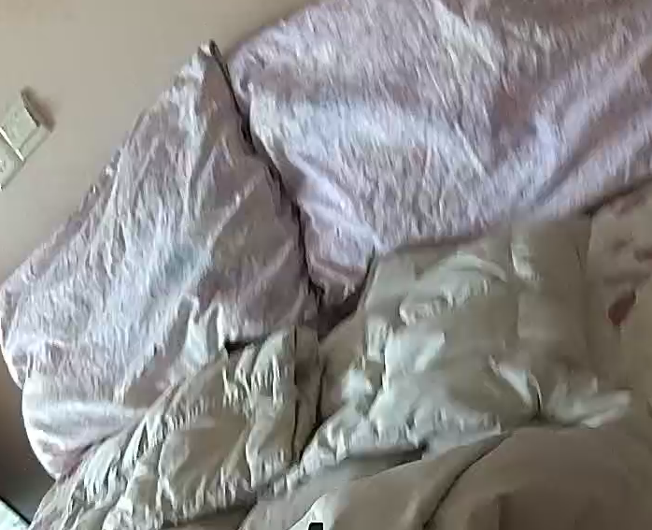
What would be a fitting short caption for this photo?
Shiny pillows and puffy quilted fabric

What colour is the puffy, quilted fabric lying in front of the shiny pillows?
Beige

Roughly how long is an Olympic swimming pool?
50 metres

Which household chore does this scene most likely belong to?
Tidying up soft items

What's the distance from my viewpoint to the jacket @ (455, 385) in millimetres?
283 millimeters

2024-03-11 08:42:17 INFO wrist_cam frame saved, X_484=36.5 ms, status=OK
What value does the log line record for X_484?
The log records X_484 as 36.5 ms.

